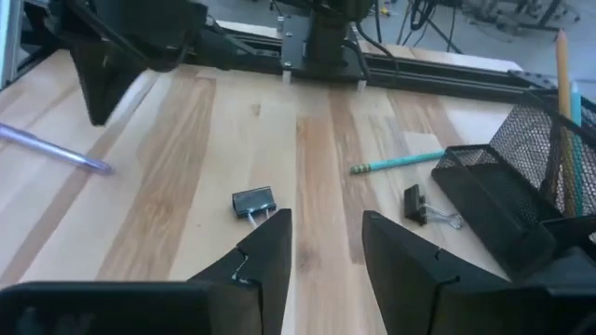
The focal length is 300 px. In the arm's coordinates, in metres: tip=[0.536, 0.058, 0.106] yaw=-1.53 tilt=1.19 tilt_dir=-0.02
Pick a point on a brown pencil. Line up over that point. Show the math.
Brown pencil: at (563, 85)
Where the gripper would land: below the picture
Gap right in the picture ≈ 0.224 m
Gap up in the picture ≈ 0.177 m
Picture right, in the arm's axes = (cos(yaw), sin(yaw)) = (cos(-1.53), sin(-1.53)) = (0.041, -0.999)
Picture up, in the arm's axes = (-sin(yaw), cos(yaw)) = (0.999, 0.041)
Move = gap right × picture right + gap up × picture up = 0.224 × (0.041, -0.999) + 0.177 × (0.999, 0.041) = (0.186, -0.217) m
Goal = tip + move = (0.536, 0.058) + (0.186, -0.217) = (0.722, -0.159) m
Distance to move = √(0.186² + (-0.217)²) = 0.286 m
Lined up before the move (within 0.02 m)? 0.286 ≥ 0.02, so no
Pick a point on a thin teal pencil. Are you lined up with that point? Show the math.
Thin teal pencil: at (400, 162)
Where the gripper would land: below the picture
Gap right in the picture ≈ 0.116 m
Gap up in the picture ≈ 0.175 m
Picture right, in the arm's axes = (cos(yaw), sin(yaw)) = (cos(-1.53), sin(-1.53)) = (0.041, -0.999)
Picture up, in the arm's axes = (-sin(yaw), cos(yaw)) = (0.999, 0.041)
Move = gap right × picture right + gap up × picture up = 0.116 × (0.041, -0.999) + 0.175 × (0.999, 0.041) = (0.180, -0.109) m
Goal = tip + move = (0.536, 0.058) + (0.180, -0.109) = (0.716, -0.051) m
Distance to move = √(0.180² + (-0.109)²) = 0.210 m
Lined up (within 0.02 m)? 0.210 ≥ 0.02, so no
